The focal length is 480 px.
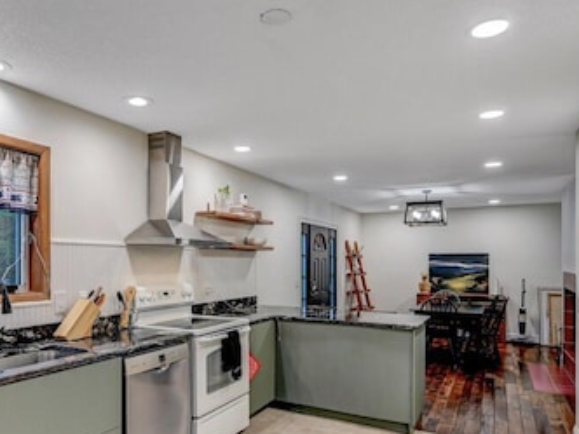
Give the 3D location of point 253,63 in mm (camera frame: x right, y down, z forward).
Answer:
(-212, -812, 2682)

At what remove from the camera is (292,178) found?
6.12 metres

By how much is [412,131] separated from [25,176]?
9.67ft

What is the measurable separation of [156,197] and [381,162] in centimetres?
253

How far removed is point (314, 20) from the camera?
2.25m

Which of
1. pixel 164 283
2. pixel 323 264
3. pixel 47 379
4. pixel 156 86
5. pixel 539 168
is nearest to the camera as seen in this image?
pixel 47 379

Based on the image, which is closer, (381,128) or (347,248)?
(381,128)

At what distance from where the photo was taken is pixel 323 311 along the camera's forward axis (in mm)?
5074

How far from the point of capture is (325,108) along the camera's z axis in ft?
11.5

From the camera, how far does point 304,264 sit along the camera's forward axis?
722 centimetres

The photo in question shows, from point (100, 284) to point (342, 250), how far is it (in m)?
6.05

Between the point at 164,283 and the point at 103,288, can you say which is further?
the point at 164,283

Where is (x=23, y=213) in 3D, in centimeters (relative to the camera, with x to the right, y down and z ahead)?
(-169, -3, 284)

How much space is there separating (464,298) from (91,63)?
804 centimetres

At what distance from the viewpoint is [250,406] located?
3910 mm

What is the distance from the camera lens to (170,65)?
2.64 m

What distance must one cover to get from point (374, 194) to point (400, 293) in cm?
310

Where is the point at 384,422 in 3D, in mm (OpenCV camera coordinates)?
(765, 1706, 3965)

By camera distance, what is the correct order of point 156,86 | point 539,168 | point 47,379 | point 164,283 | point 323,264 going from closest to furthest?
point 47,379, point 156,86, point 164,283, point 539,168, point 323,264

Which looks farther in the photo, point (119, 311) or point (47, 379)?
point (119, 311)

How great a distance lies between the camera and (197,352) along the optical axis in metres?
3.11

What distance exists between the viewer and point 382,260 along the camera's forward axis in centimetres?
1004

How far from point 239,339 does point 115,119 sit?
192 cm
